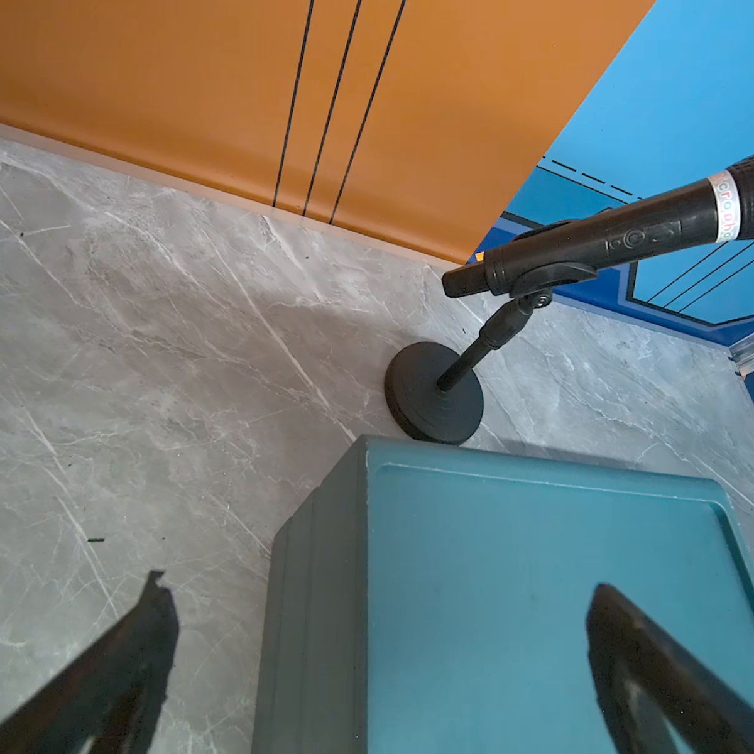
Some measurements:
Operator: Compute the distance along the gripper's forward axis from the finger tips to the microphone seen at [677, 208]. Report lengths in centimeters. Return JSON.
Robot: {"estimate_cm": 19.3}
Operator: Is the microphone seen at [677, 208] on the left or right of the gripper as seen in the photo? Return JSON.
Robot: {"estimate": "right"}
